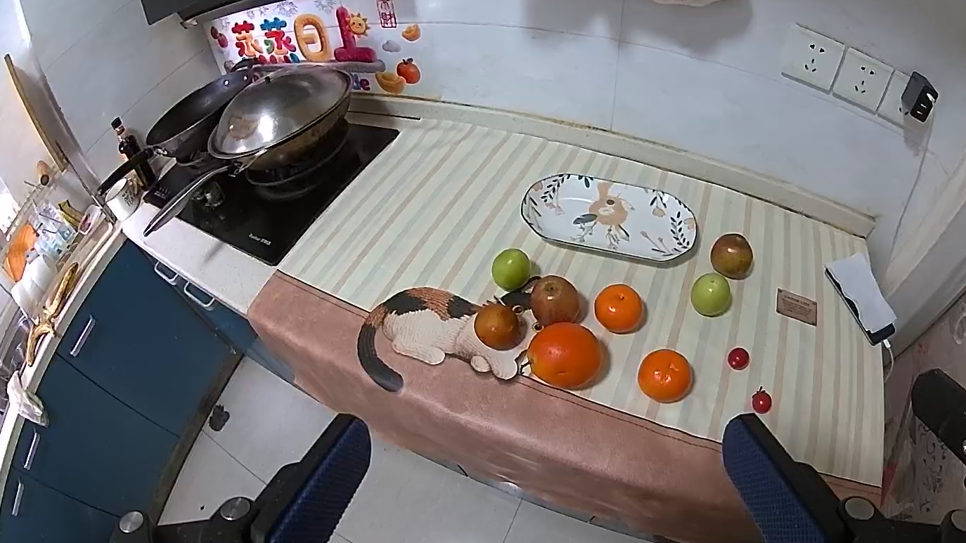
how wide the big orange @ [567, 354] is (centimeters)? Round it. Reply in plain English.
9cm, roughly.

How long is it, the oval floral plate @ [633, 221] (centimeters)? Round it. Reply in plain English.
Roughly 28cm at its longest.

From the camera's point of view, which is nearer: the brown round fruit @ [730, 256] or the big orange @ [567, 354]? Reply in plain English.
The big orange.

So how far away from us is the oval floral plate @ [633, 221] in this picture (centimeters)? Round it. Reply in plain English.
Depth: 68cm.

